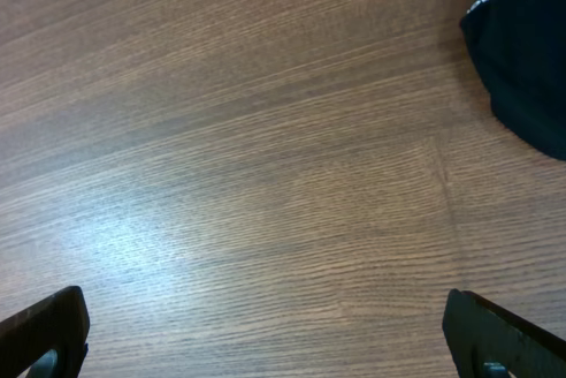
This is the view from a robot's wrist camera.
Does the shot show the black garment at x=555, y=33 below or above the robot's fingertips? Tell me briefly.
The black garment at x=555, y=33 appears above the robot's fingertips in the shot.
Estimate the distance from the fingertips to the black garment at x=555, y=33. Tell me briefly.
It's 0.215 m.
